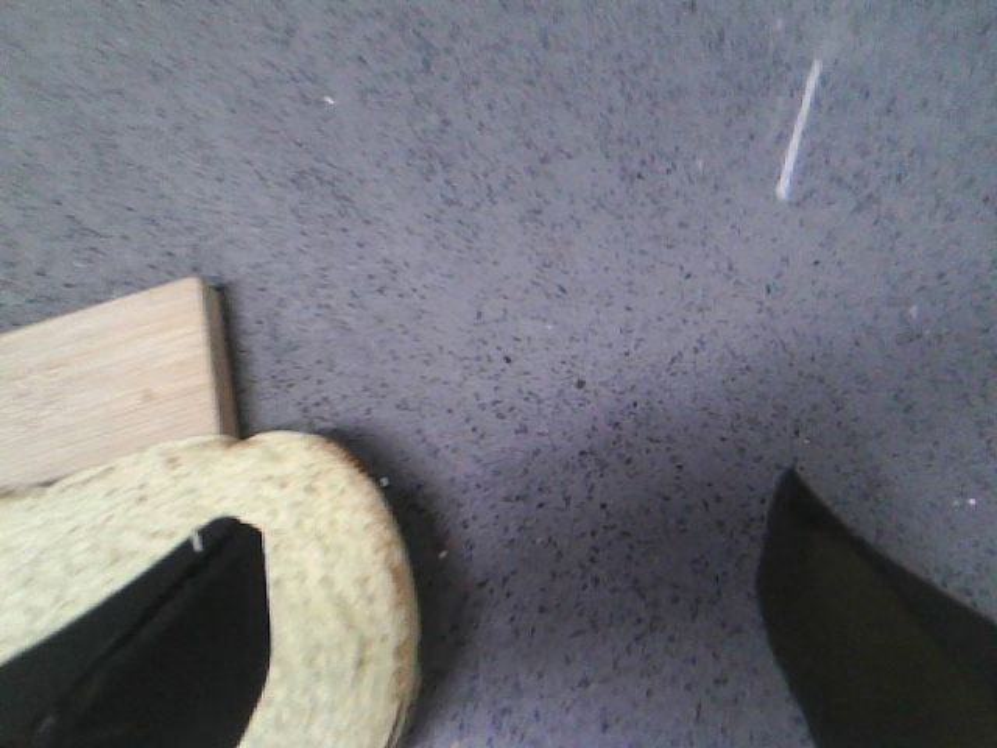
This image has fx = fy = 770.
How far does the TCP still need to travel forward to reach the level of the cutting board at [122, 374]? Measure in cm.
15.1cm
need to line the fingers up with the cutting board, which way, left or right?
left
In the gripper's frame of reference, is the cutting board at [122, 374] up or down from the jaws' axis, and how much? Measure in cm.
3.0cm down
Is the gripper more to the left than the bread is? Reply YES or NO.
NO
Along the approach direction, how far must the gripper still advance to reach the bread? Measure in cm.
9.9cm
